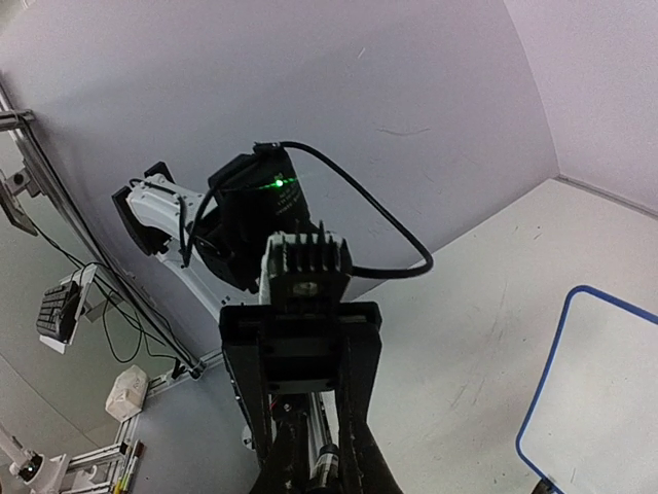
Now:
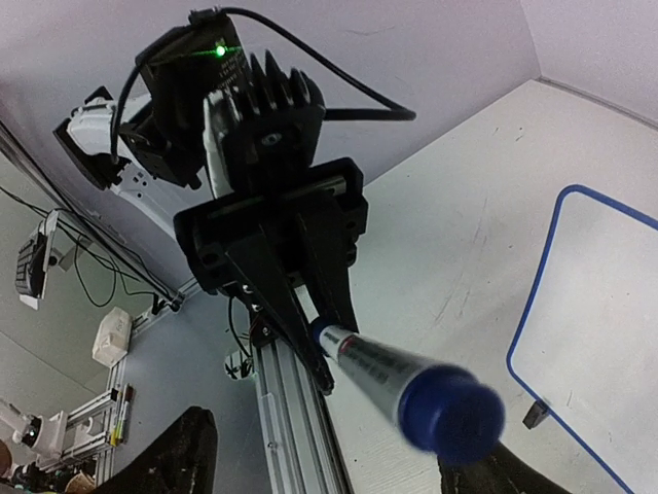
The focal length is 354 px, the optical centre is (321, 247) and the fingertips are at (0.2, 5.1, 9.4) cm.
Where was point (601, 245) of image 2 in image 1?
[604, 339]
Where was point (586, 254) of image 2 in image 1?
[590, 348]
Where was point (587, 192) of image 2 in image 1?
[594, 292]
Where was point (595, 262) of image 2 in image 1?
[598, 355]
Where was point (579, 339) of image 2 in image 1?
[583, 421]
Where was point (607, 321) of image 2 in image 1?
[608, 405]
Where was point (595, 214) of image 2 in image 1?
[599, 312]
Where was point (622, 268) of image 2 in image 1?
[622, 358]
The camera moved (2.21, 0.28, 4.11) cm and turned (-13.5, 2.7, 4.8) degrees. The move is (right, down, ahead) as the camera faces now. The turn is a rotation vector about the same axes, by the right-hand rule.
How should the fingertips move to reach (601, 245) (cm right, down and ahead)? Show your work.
In image 1: (604, 339)
Lens distortion: too large to triangulate
Depth by eye: about 21.1 cm
Right of the camera: about 21.3 cm
Down from the camera: about -0.2 cm
From the fingertips = (right, down, depth) - fingertips = (21.3, -0.2, 21.1) - (0.2, 5.1, 9.4) = (21.1, -5.3, 11.7) cm
Between the fingers? no
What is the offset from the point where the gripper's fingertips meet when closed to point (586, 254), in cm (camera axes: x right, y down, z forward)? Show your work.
In image 1: (590, 348)
Lens distortion: too large to triangulate
Depth by eye: about 22.6 cm
Right of the camera: about 20.9 cm
Down from the camera: about 0.6 cm
From the fingertips = (right, down, depth) - fingertips = (20.9, 0.6, 22.6) - (0.2, 5.1, 9.4) = (20.7, -4.5, 13.2) cm
Between the fingers? no
